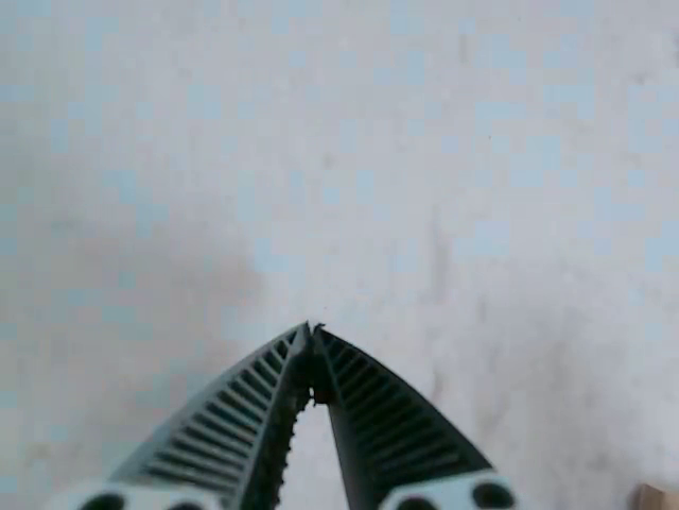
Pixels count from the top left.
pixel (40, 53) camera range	14.1 centimetres.
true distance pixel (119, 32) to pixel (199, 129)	3.7 centimetres.
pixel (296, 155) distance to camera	15.3 centimetres.
